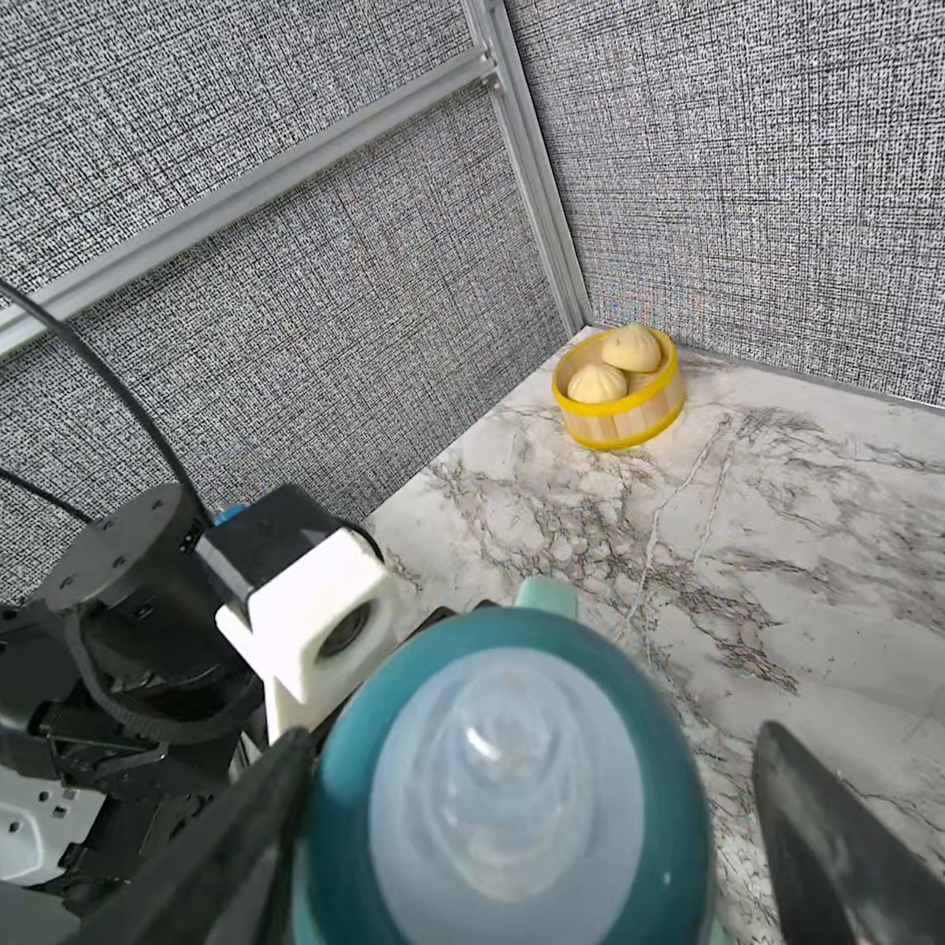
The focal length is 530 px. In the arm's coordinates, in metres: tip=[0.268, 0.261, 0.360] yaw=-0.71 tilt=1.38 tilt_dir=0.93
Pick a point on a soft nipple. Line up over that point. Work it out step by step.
Soft nipple: pixel (505, 803)
Where the gripper would land: (537, 760)
Error right in the picture ≈ 0.001 m
Error up in the picture ≈ -0.012 m
Picture right, in the arm's axes = (cos(yaw), sin(yaw)) = (cos(-0.71), sin(-0.71)) = (0.758, -0.652)
Picture up, in the arm's axes = (-sin(yaw), cos(yaw)) = (0.652, 0.758)
Move = error right × picture right + error up × picture up = 0.001 × (0.758, -0.652) + (-0.012) × (0.652, 0.758) = (-0.007, -0.010) m
Target = tip + move = (0.268, 0.261) + (-0.007, -0.010) = (0.261, 0.251) m
Length of the move = √((-0.007)² + (-0.010)²) = 0.012 m
Lined up before the move (within 0.02 m)? 0.012 < 0.02, so yes
